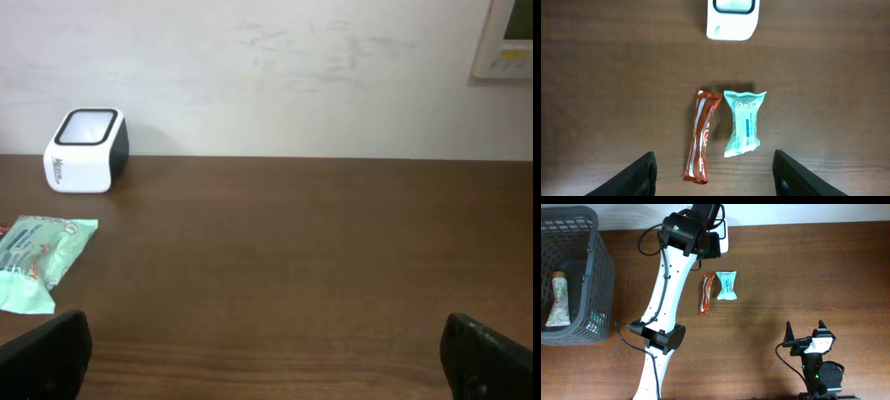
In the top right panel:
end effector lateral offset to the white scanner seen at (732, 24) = 0.029 metres right.
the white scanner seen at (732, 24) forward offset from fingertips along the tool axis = 0.268 metres.
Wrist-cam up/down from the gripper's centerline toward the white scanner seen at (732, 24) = Up.
